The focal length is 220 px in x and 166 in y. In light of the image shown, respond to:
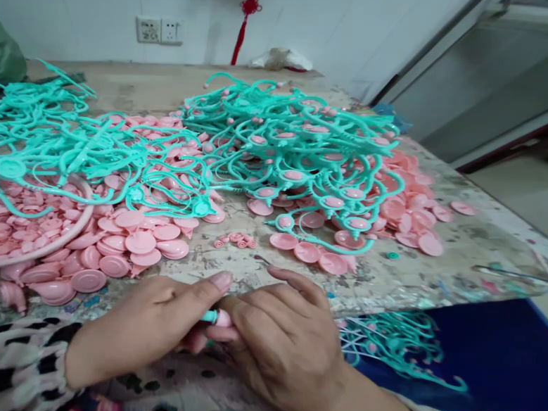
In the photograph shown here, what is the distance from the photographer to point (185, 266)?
0.33m

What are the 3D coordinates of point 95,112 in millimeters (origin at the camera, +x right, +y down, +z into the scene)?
(-479, -357, 497)

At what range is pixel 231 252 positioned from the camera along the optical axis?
0.38m

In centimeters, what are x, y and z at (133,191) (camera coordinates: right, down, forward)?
(-23.5, -3.3, 33.3)

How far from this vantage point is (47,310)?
8.06 inches

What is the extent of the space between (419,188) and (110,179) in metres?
0.63

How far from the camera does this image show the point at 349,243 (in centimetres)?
47.6

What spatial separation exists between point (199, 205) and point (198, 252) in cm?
10.9

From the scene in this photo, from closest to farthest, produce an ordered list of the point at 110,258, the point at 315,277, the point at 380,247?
the point at 110,258 < the point at 315,277 < the point at 380,247

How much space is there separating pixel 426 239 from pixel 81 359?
0.59 meters

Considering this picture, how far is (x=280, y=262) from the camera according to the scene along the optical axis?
15.84 inches

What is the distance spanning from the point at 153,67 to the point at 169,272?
42.57 inches

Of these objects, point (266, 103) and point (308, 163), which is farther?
point (266, 103)

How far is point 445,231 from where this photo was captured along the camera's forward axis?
2.014 ft

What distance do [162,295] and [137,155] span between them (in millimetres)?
328

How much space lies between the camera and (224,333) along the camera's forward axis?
0.14 metres

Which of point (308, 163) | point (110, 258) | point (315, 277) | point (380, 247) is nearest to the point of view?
point (110, 258)

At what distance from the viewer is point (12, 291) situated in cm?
17.8

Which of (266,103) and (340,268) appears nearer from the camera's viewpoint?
(340,268)

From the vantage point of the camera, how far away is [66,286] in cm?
21.9

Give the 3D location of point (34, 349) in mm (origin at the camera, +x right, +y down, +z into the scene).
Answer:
(-139, 120, 88)

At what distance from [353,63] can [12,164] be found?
166.1cm
